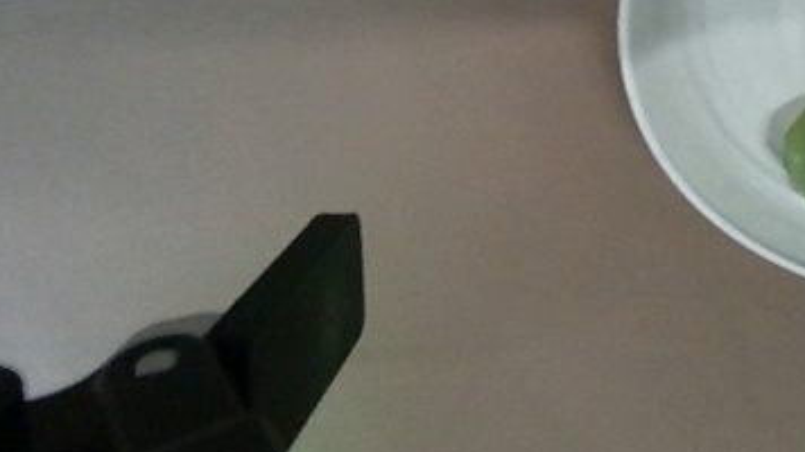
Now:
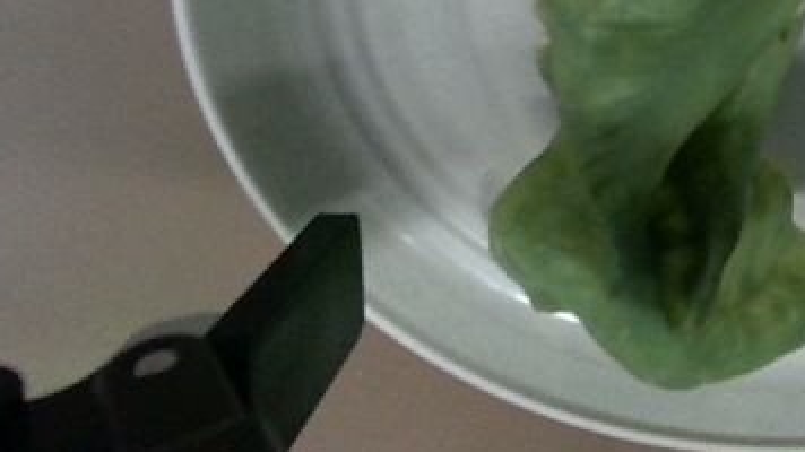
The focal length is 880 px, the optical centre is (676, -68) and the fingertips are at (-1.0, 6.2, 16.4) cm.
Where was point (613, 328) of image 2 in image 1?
out of view
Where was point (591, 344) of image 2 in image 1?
out of view
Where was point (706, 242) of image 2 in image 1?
out of view
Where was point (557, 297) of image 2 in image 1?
out of view
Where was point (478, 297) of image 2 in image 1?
[764, 201]
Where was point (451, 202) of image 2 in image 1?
[746, 134]
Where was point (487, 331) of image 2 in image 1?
[772, 223]
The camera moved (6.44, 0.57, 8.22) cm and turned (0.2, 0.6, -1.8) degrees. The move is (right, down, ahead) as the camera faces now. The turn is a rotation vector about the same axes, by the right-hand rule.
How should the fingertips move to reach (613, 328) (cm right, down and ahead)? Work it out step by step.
Match in image 1: out of view, so can't triangulate
Depth by eye ~ 15.5 cm
Right of the camera = (x - centre x) * depth / focal length = (613 - 676) * 15.5 / 880 = -1.1 cm
Down from the camera = (y - centre y) * depth / focal length = (328 - (-68)) * 15.5 / 880 = 7.0 cm
Offset = (right, down, depth) - fingertips = (-1.1, 7.0, 15.5) - (-1.0, 6.2, 16.4) = (-0.1, 0.8, -0.9) cm
Would closing now pinch that exact spot? yes
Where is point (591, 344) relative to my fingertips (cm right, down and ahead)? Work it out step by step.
Match in image 1: out of view, so can't triangulate
Depth by eye ~ 19.7 cm
Right of the camera = (x - centre x) * depth / focal length = (591 - 676) * 19.7 / 880 = -1.9 cm
Down from the camera = (y - centre y) * depth / focal length = (344 - (-68)) * 19.7 / 880 = 9.2 cm
Offset = (right, down, depth) - fingertips = (-1.9, 9.2, 19.7) - (-1.0, 6.2, 16.4) = (-0.9, 3.0, 3.3) cm
Would closing now pinch that exact spot? no
